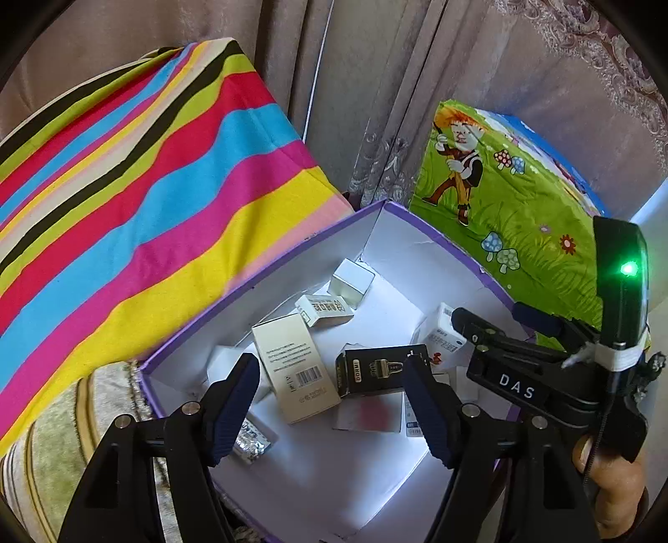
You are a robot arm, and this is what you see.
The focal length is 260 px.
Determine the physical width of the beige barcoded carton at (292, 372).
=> approx. 51 mm
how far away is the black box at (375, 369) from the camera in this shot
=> approx. 208 mm
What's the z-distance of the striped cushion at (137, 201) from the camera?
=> approx. 208 mm
